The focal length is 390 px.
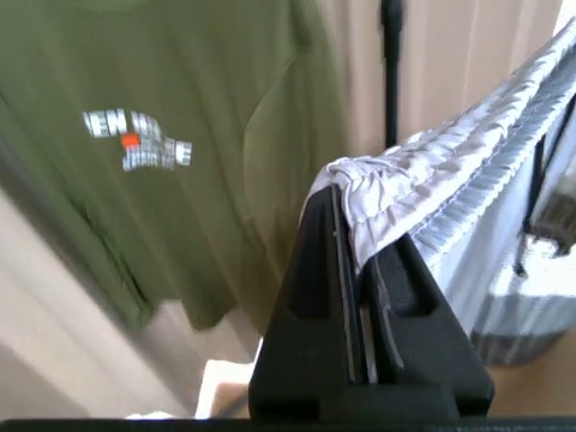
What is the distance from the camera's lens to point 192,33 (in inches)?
11.28

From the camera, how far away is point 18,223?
49.9 centimetres

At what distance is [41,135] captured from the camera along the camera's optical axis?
0.47 m

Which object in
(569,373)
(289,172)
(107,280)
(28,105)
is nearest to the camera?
(289,172)

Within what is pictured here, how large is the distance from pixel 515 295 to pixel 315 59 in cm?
63.1

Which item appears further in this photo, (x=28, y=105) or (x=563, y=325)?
(x=563, y=325)

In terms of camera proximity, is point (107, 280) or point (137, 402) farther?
point (137, 402)

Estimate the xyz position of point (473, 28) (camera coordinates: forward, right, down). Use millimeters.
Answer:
(830, 402, -411)

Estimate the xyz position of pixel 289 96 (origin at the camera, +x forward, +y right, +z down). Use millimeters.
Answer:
(285, 0, -87)

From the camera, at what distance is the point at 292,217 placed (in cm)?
36.9

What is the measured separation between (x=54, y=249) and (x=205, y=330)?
0.805ft

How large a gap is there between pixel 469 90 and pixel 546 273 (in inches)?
19.52

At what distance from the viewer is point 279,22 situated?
0.835 feet

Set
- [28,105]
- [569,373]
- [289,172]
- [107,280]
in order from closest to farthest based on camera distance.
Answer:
[289,172] → [28,105] → [107,280] → [569,373]

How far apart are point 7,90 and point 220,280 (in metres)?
0.33

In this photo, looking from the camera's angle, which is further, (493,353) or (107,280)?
(493,353)

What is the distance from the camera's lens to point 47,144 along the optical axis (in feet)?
1.58

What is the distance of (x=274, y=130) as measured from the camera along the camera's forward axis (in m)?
0.30

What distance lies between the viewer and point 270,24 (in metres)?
0.26

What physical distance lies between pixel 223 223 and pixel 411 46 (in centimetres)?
55.5

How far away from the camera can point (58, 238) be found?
545 mm

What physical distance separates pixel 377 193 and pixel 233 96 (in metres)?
0.22

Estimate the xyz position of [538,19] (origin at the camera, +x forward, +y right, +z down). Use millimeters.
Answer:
(958, 636, -501)
